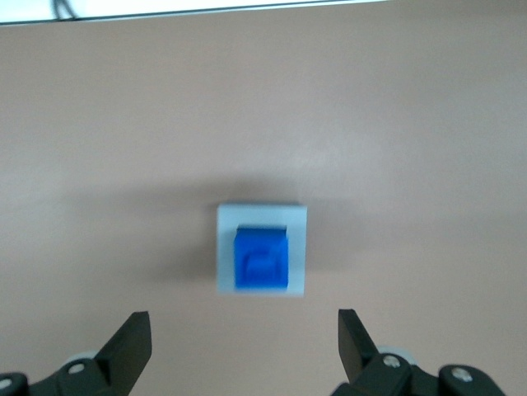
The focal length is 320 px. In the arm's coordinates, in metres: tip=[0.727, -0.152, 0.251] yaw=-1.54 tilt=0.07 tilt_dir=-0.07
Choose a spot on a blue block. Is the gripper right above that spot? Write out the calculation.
Blue block: at (260, 247)
Spot straight below the gripper: (256, 246)
Gap right in the image ≈ 0.003 m
Gap up in the image ≈ -0.001 m
Image right, in the arm's axes = (cos(yaw), sin(yaw)) = (cos(-1.54), sin(-1.54)) = (0.031, -1.000)
Image up, in the arm's axes = (-sin(yaw), cos(yaw)) = (1.000, 0.031)
Move = gap right × image right + gap up × image up = 0.003 × (0.031, -1.000) + (-0.001) × (1.000, 0.031) = (-0.001, -0.003) m
Goal = tip + move = (0.727, -0.152) + (-0.001, -0.003) = (0.726, -0.155) m
Distance to move = √((-0.001)² + (-0.003)²) = 0.003 m
Lined up (within 0.02 m)? 0.003 < 0.02, so yes
